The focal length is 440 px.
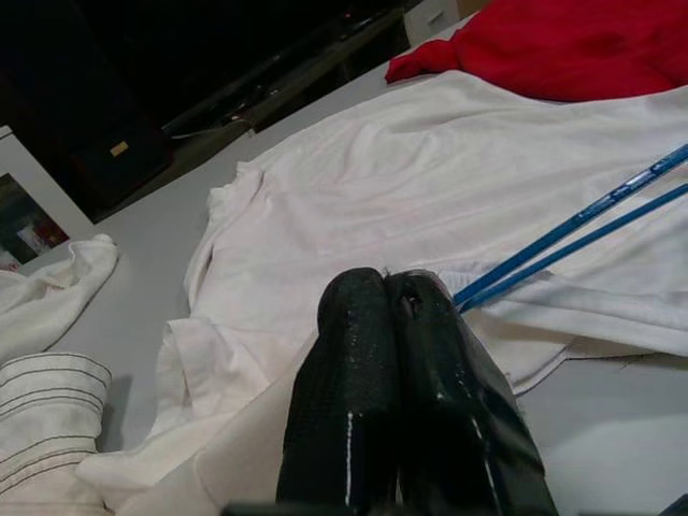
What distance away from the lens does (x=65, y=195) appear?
1.07 metres

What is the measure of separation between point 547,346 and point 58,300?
46.6 centimetres

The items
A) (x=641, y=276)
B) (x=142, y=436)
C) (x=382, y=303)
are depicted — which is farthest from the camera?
(x=142, y=436)

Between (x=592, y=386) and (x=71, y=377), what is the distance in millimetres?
275

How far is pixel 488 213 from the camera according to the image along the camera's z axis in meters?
0.28

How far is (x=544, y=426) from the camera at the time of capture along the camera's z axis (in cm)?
16.4

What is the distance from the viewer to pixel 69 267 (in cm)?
49.1

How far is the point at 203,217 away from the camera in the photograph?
522 mm

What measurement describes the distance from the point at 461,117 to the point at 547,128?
0.344 ft

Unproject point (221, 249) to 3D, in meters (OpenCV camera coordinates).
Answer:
(-0.117, -0.009, 0.392)

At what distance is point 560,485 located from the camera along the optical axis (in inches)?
5.83

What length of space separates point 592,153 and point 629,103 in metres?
0.06

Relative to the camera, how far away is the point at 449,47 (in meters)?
0.57

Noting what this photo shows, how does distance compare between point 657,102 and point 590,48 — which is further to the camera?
point 590,48

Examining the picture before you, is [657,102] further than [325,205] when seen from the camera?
No

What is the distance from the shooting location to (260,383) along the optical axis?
0.23 meters

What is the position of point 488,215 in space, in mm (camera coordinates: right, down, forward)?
(87, -28, 276)

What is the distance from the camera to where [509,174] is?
1.020ft

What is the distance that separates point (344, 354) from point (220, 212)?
0.43 metres

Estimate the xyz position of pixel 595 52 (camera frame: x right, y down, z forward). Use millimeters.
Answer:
(211, -181, 374)

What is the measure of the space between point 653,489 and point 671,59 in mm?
313

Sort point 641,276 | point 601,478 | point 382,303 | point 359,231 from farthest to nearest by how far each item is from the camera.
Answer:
point 359,231 → point 641,276 → point 601,478 → point 382,303

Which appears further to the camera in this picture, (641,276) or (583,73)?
(583,73)
